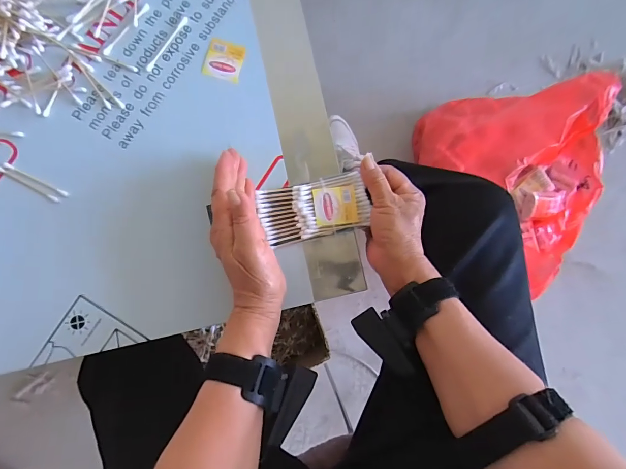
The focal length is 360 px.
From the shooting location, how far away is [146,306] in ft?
1.209

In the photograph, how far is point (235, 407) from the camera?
0.888 feet

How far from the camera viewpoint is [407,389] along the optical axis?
0.321m

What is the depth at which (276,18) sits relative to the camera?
0.399 m

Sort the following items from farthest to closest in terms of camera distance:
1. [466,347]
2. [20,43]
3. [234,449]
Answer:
[20,43] → [466,347] → [234,449]

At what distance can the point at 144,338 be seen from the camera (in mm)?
360

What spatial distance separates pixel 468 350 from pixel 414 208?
14.0 cm

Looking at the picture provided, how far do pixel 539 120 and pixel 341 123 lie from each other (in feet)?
1.284

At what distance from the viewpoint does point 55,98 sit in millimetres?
370

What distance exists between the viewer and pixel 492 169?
2.199 ft

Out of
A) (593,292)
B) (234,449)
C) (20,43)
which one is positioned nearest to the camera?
(234,449)

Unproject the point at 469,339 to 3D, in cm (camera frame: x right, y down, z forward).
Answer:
(12.4, 8.3, 28.9)

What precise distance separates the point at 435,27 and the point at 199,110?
804mm

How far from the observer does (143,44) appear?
0.388 meters

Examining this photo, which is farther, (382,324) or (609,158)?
(609,158)

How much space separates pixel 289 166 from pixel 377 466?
0.301m

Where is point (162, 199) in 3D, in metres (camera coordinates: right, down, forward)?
(-0.162, -0.037, 0.382)

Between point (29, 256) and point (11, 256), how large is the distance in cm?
1.8

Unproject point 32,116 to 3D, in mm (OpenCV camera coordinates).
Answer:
(-290, -121, 365)

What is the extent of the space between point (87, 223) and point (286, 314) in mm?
470

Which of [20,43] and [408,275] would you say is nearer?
[408,275]

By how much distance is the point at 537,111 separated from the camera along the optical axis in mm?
706

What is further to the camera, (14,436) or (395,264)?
(14,436)
